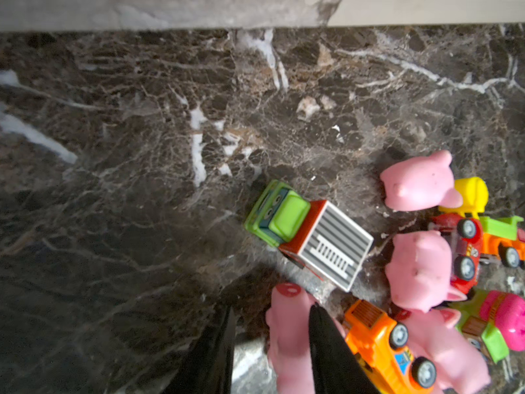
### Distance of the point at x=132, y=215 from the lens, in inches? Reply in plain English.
It's about 4.3 inches away.

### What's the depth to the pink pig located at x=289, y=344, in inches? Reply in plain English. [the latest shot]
The pink pig located at x=289, y=344 sits about 3.8 inches away.

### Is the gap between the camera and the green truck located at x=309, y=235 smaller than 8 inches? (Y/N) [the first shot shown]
Y

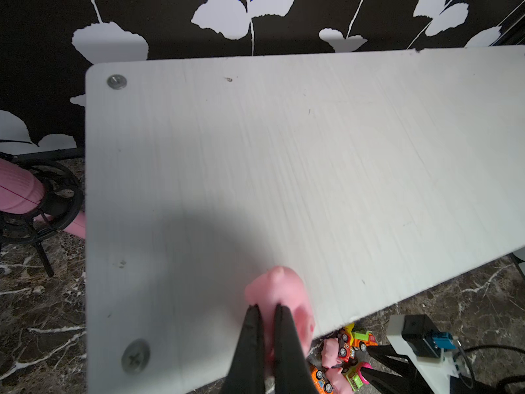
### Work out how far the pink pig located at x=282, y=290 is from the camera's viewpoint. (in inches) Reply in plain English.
That's 3.6 inches.

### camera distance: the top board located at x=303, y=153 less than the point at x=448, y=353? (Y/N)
Y

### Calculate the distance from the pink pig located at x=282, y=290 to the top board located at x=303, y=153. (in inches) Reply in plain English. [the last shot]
Somewhere around 3.8 inches.

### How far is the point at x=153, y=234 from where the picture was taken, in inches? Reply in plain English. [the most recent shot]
It's roughly 5.0 inches from the lens.

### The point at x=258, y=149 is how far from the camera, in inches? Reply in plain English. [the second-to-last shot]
Close to 5.0 inches.

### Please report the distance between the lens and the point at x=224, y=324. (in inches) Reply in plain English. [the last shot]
That's 4.6 inches.

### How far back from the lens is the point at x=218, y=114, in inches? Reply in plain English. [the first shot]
That's 4.8 inches.

